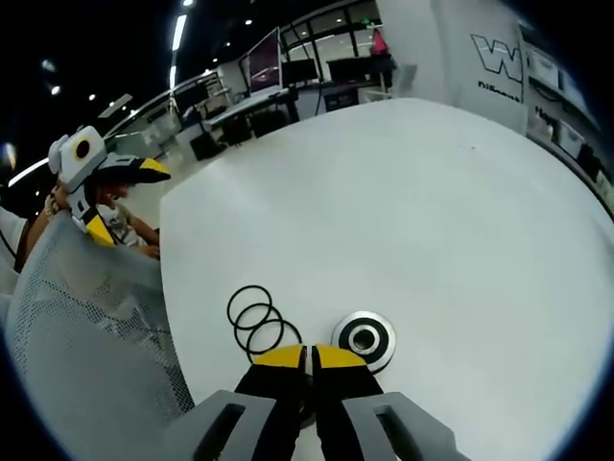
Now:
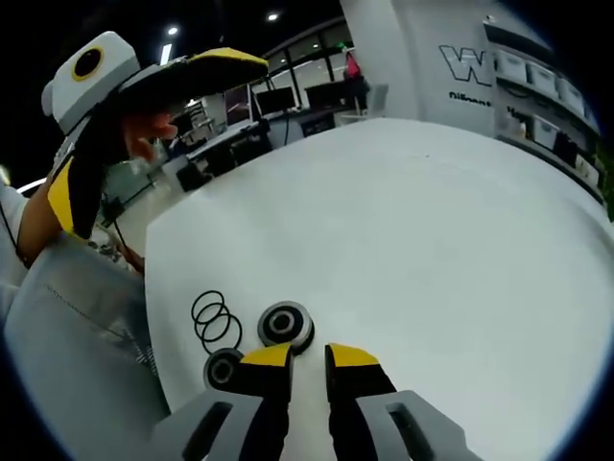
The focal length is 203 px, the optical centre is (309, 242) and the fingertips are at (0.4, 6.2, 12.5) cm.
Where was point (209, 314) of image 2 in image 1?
[252, 318]
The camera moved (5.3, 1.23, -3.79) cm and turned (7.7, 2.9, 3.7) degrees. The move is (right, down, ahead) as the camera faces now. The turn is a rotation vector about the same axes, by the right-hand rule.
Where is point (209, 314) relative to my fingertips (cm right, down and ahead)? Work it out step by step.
Same point in image 1: (252, 318)
Lens distortion: too large to triangulate
Depth ≈ 18.2 cm
Right of the camera ≈ -10.3 cm
Down from the camera ≈ 7.4 cm
Offset = (right, down, depth) − fingertips = (-10.3, 7.4, 18.2) − (0.4, 6.2, 12.5) = (-10.7, 1.2, 5.7) cm
Between the fingers? no
